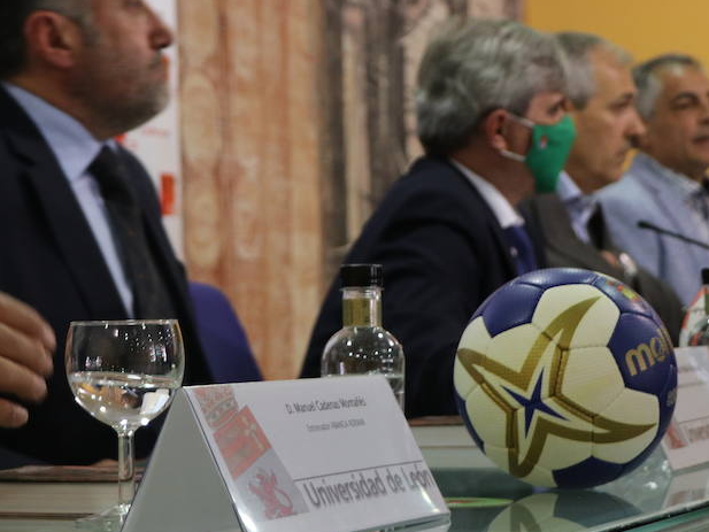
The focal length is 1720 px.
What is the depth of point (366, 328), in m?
1.550
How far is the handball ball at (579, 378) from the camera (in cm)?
135.2
